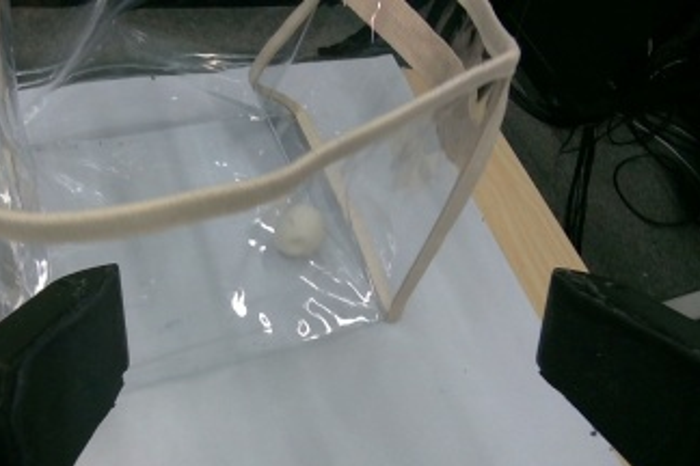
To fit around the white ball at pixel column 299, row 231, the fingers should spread 4.0 centimetres.
